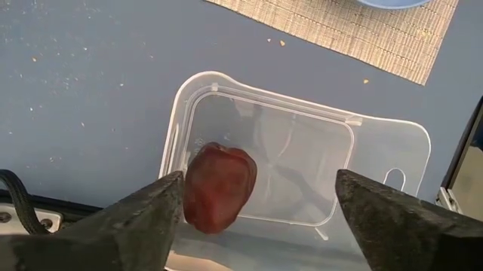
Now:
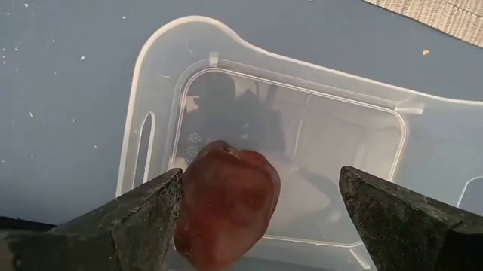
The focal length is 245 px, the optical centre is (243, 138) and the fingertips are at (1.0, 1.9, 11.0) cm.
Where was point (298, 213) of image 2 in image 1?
[274, 198]
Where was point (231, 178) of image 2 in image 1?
[221, 165]
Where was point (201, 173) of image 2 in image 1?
[200, 163]
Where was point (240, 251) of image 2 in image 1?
[230, 214]
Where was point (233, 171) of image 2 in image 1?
[222, 161]
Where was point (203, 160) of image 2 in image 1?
[202, 155]
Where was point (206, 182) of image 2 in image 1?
[204, 168]
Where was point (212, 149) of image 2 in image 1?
[208, 147]
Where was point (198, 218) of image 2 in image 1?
[201, 193]
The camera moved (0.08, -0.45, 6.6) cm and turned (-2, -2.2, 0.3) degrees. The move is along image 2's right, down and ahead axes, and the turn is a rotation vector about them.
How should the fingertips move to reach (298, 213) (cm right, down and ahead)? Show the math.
Match in image 1: (274, 198)
Lens distortion: small
Corrected for the turn = (274, 198) rotated by (2, 2.2, -0.3) degrees = (284, 189)
Disparity in y = 189 - 213 = -24 px
Pixels from centre = 189 - 138 = 51 px
Depth = (focal length * move down - pixels from centre * move ahead) / disparity = (245 * (-0.45) - 51 * 6.6) / (-24) = (-110.25 - 336.6) / (-24) = -446.85 / (-24) = 18.6 cm
Right of the camera = (x - centre x) * depth / focal length = (298 - 243) * 18.6 / 245 = 4.2 cm
Down from the camera = (y - centre y) * depth / focal length = (213 - 138) * 18.6 / 245 = 5.7 cm
Offset = (right, down, depth) - fingertips = (4.2, 5.7, 18.6) - (1.0, 1.9, 11.0) = (3.2, 3.8, 7.6) cm
Between the fingers? no
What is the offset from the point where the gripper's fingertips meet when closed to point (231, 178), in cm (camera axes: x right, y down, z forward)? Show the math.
Match in image 1: (221, 165)
Lens distortion: small, but the point shifts too little to triangulate reliably
Estimated depth: about 12.4 cm
Right of the camera = (x - centre x) * depth / focal length = (231 - 243) * 12.4 / 245 = -0.6 cm
Down from the camera = (y - centre y) * depth / focal length = (178 - 138) * 12.4 / 245 = 2.0 cm
Offset = (right, down, depth) - fingertips = (-0.6, 2.0, 12.4) - (1.0, 1.9, 11.0) = (-1.6, 0.1, 1.4) cm
Between the fingers? maybe
